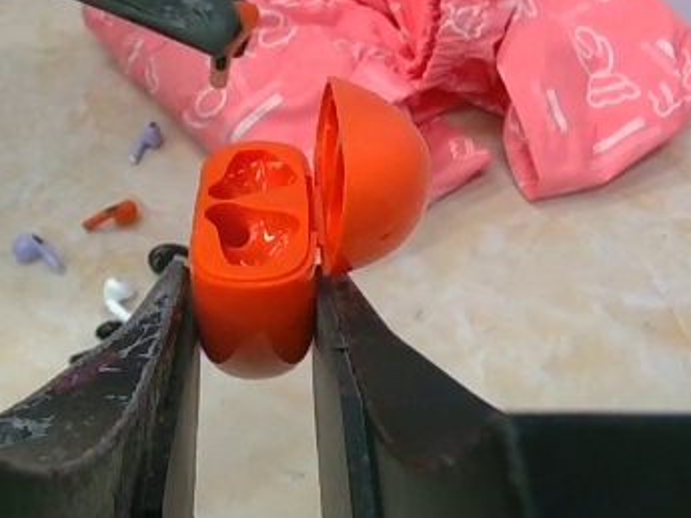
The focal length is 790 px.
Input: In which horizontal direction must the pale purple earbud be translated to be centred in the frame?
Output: Right
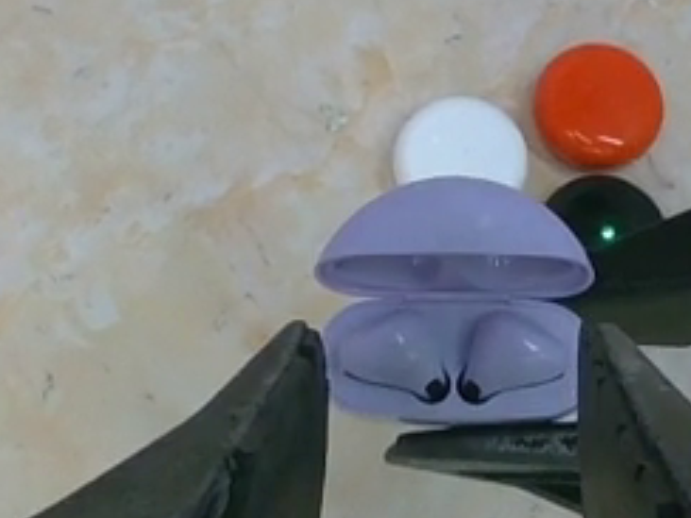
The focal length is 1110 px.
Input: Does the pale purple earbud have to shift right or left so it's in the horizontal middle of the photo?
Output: Left
